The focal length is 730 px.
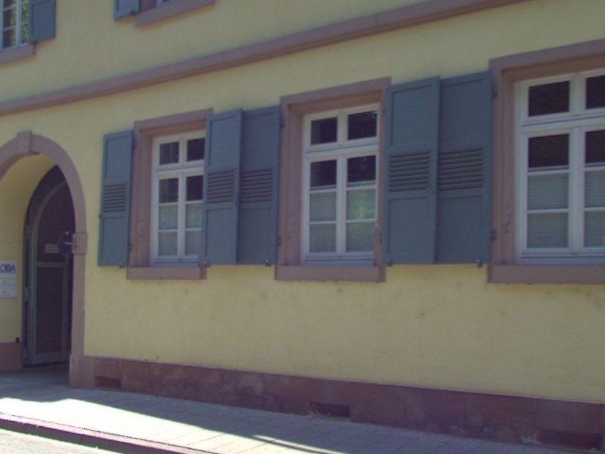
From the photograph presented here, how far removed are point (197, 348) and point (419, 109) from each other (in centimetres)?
404

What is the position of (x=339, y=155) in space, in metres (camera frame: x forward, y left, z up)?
(8.64, -0.41, 0.81)

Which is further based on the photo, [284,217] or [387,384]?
[284,217]

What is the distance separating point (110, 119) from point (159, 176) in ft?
4.00

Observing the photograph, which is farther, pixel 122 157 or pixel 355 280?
pixel 122 157

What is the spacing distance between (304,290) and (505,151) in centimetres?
268

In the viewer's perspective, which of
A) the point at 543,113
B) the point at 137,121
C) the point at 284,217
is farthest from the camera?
the point at 137,121

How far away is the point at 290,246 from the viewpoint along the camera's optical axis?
8.71 meters

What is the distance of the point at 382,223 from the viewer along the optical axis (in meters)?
7.91

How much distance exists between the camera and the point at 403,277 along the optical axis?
25.3 feet

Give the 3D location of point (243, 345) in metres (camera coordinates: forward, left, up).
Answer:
(8.88, 0.74, -1.42)

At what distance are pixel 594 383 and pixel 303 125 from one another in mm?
4340

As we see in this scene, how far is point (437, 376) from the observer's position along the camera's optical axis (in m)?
7.42

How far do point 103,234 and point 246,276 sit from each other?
2744 millimetres

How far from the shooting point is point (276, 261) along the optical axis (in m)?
8.68

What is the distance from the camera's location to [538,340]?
690 cm

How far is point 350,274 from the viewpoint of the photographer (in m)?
8.08

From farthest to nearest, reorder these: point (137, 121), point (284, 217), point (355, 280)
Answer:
1. point (137, 121)
2. point (284, 217)
3. point (355, 280)

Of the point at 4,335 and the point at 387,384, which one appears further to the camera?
the point at 4,335

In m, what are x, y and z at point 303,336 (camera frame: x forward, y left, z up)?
(8.37, -0.01, -1.23)

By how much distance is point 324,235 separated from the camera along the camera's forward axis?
8.74 m

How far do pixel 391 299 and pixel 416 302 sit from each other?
303 mm

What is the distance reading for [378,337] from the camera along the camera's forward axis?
7.83 metres
